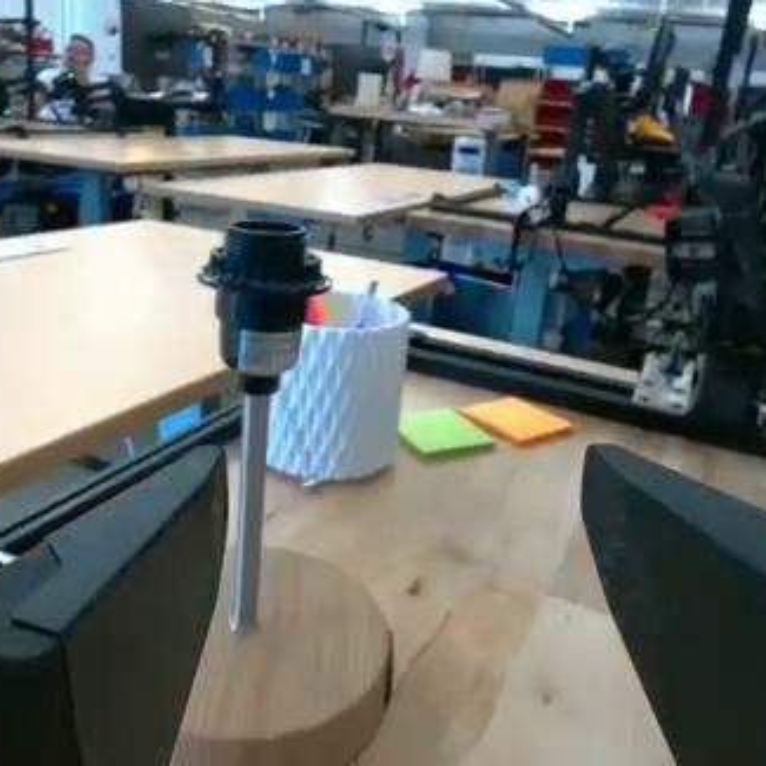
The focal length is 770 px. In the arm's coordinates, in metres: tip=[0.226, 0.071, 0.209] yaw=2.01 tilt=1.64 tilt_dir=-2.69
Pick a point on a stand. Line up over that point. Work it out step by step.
Stand: pixel (265, 293)
Going straight down, the gripper lands: below the image
Gap right in the image ~ -0.043 m
Gap up in the image ~ 0.189 m
Image right, in the arm's axes = (cos(yaw), sin(yaw)) = (cos(2.01), sin(2.01)) = (-0.425, 0.905)
Image up, in the arm's axes = (-sin(yaw), cos(yaw)) = (-0.905, -0.425)
Move = gap right * image right + gap up * image up = -0.043 * (-0.425, 0.905) + 0.189 * (-0.905, -0.425) = (-0.153, -0.119) m
New position = tip + move = (0.226, 0.071) + (-0.153, -0.119) = (0.073, -0.048) m
Distance to move = sqrt((-0.153)**2 + (-0.119)**2) = 0.194 m
Lined up to begin with (within 0.02 m)? 0.194 >= 0.02, so no
